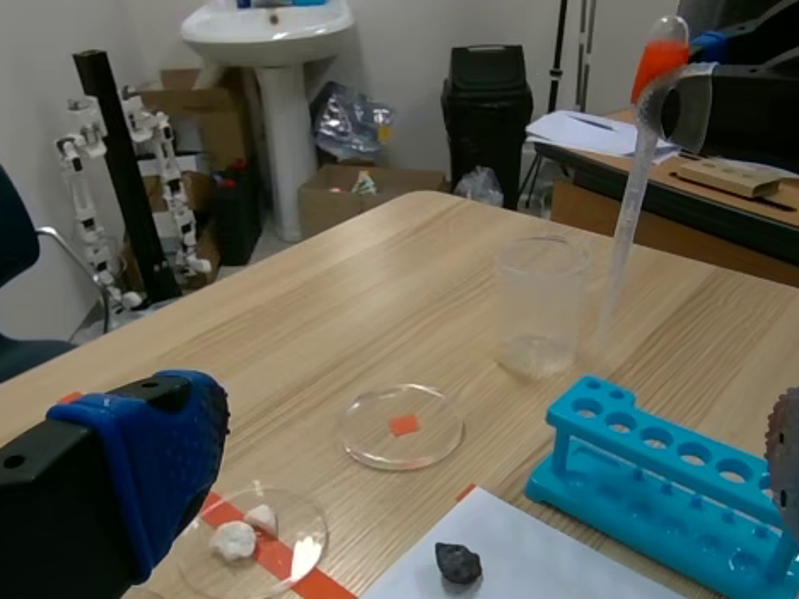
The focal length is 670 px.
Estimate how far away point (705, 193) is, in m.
0.87
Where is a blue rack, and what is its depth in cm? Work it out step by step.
Location: (682, 516)
Opposite edges: (647, 553), (707, 438)
Span in pixels = √((707 − 647)² + (553 − 438)²) = 130 px
Physical span ≈ 7.6 cm
Depth = focal length × physical span / span in pixels = 670 × 7.6 / 130 = 39.2 cm
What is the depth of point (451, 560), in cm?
38.1
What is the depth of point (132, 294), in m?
1.83
